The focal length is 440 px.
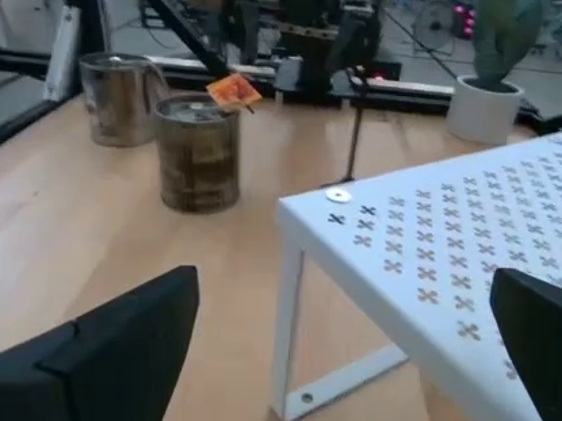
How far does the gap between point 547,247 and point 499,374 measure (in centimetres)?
7.6

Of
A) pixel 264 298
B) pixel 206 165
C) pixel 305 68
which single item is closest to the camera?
pixel 264 298

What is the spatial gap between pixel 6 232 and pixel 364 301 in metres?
0.347

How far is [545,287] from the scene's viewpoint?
3.48 inches

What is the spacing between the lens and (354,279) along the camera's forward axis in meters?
0.144

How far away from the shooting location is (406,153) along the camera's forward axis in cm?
56.8

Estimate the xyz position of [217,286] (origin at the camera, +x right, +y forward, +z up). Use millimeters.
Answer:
(-47, 335, -57)

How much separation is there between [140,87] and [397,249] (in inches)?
16.94

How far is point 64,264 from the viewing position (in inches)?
13.62

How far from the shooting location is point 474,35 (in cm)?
58.5

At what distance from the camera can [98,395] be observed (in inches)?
2.64

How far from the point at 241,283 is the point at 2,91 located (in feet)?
1.772

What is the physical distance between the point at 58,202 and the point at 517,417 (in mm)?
417

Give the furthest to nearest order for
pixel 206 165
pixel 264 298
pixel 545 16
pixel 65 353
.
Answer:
pixel 545 16 → pixel 206 165 → pixel 264 298 → pixel 65 353

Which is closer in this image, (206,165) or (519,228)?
(519,228)

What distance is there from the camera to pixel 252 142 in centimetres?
56.3

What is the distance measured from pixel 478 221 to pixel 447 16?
5639 mm

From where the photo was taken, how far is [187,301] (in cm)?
10.0

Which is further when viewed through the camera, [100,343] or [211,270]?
[211,270]

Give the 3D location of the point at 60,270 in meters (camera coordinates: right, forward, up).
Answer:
(-0.165, 0.340, -0.045)

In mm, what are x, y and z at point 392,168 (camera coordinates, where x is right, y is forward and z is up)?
(136, 529, 51)

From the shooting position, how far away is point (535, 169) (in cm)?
22.1
